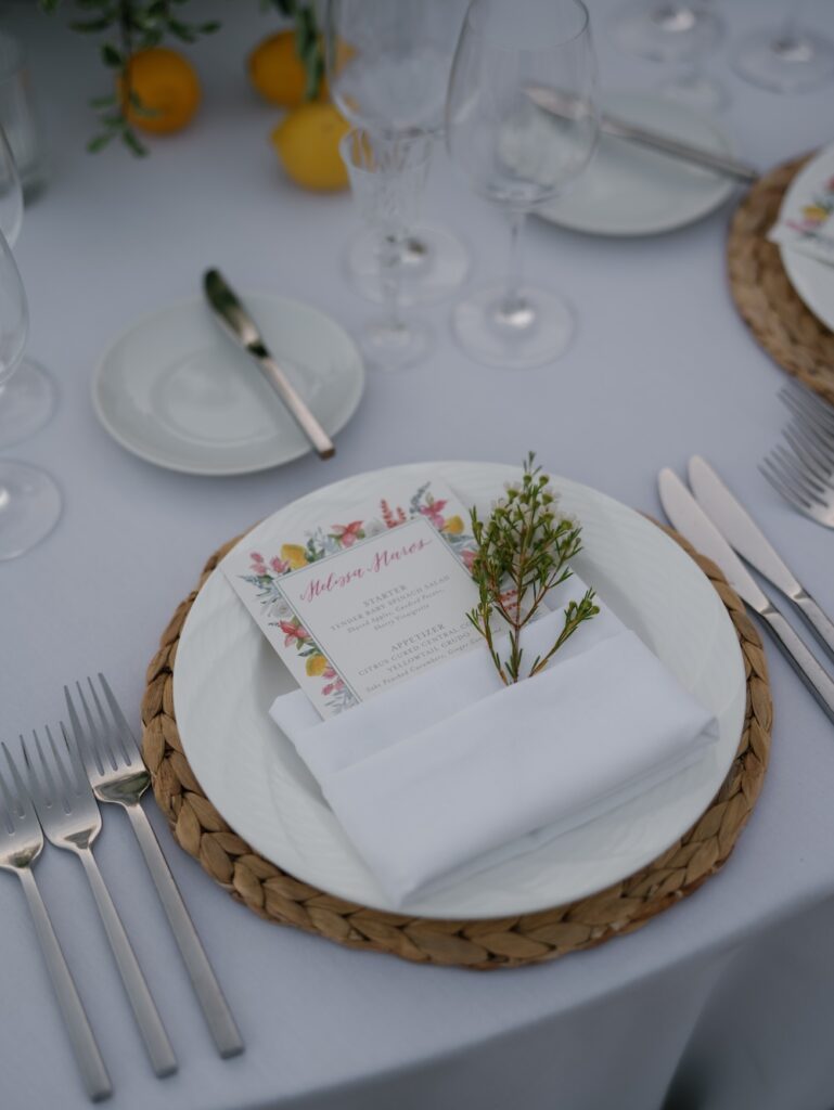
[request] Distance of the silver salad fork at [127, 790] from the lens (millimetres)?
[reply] 868
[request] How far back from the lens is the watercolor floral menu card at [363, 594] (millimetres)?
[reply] 912
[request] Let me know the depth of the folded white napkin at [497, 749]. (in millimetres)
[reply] 823
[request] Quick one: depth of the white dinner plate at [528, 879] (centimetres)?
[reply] 80.3
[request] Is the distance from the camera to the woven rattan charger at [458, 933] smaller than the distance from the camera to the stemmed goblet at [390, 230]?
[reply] yes
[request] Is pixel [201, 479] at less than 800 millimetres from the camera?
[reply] no
